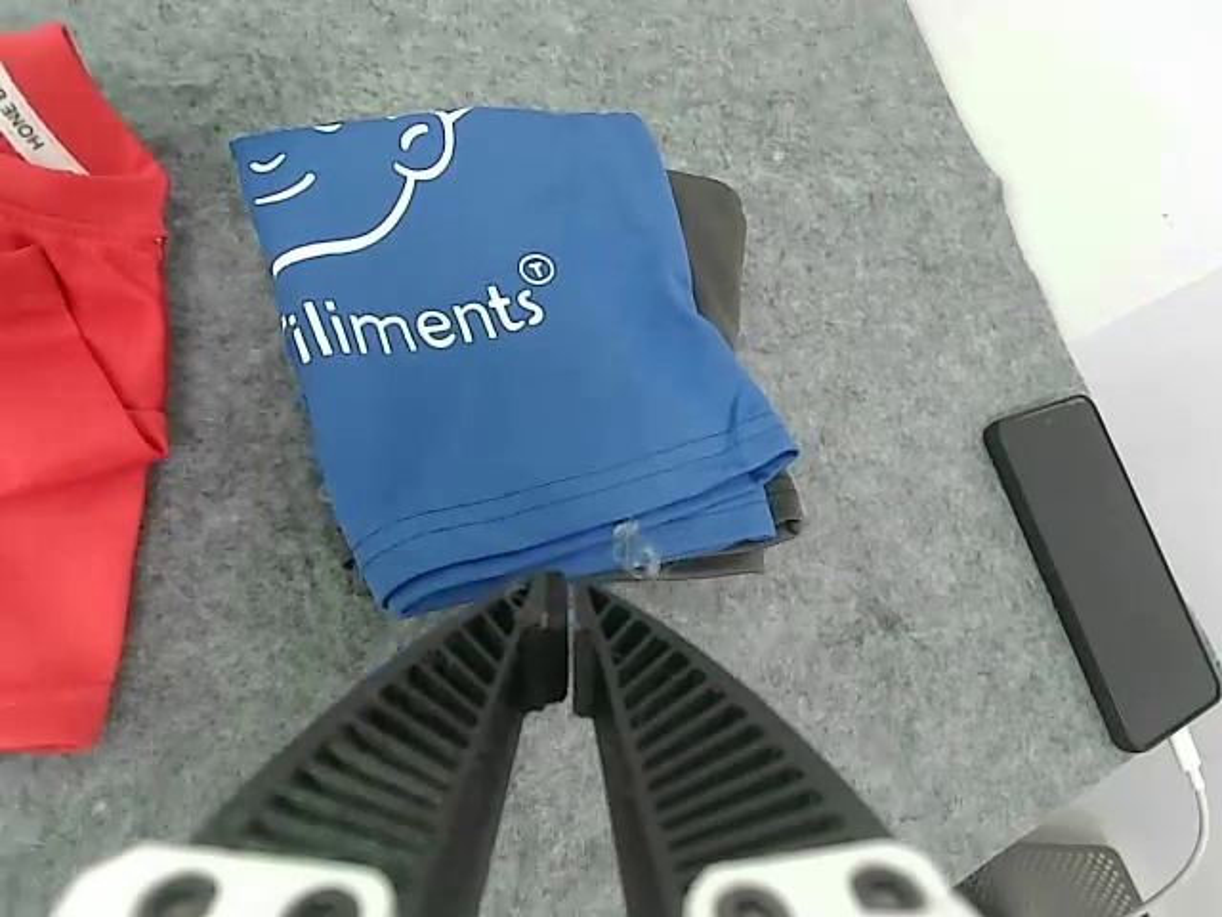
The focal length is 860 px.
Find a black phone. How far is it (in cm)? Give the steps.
Location: (1100, 562)
Endpoints: (1036, 410), (1175, 731)
Span in the image = sqrt((1175 - 1036)^2 + (731 - 410)^2) = 350 px
Actual span ≈ 16.4 cm
Distance = focal length * actual span / span in the image = 860 * 16.4 / 350 = 40.3 cm
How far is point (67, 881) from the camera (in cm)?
21.9
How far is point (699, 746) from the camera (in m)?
0.095
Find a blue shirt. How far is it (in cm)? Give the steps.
Location: (520, 383)
Endpoints: (461, 109), (589, 571)
Span in the image = sqrt((589 - 461)^2 + (571 - 109)^2) = 479 px
Actual span ≈ 16.7 cm
Distance = focal length * actual span / span in the image = 860 * 16.7 / 479 = 30.0 cm
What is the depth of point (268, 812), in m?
0.083
